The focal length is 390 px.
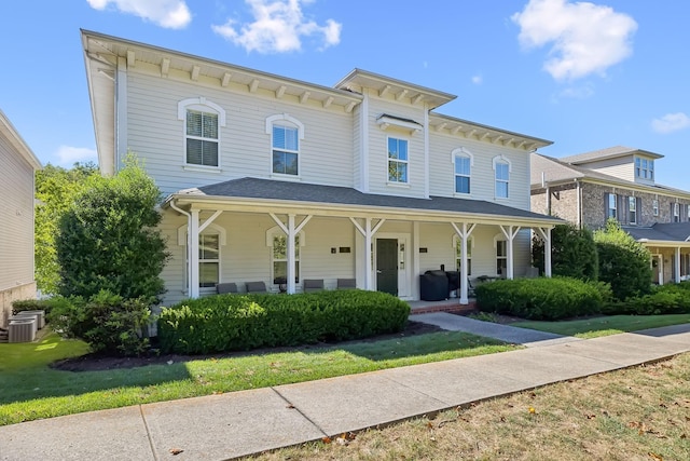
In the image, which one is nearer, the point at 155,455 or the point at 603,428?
the point at 155,455

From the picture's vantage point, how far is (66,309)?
21.9 ft

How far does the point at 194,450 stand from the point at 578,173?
2075 centimetres

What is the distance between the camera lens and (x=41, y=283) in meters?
16.4

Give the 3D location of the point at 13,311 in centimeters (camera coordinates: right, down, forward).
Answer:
(-969, 236, 1153)

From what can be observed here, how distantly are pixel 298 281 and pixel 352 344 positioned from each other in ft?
13.0

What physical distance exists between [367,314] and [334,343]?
0.98 metres

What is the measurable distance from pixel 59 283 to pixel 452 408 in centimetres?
752

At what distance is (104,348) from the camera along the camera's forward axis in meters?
7.09

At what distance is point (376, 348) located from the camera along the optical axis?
725 centimetres

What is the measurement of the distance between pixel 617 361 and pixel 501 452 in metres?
4.17

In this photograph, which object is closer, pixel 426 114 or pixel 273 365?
pixel 273 365

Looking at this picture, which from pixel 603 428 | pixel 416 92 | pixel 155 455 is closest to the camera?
pixel 155 455

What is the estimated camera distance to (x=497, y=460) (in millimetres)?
3295

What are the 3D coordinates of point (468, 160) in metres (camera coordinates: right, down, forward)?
(4.73, -2.68, 15.11)

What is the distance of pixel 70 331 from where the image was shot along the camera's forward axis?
690cm

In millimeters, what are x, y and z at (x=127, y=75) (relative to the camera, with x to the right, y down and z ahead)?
(-5107, -3650, 9273)

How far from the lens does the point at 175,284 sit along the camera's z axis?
976 cm

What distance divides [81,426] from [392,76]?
37.8ft

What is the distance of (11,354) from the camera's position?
760 centimetres

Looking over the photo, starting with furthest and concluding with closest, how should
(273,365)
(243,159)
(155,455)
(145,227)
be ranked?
(243,159) > (145,227) > (273,365) > (155,455)

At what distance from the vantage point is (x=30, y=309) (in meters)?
11.5

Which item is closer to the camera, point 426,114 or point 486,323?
point 486,323
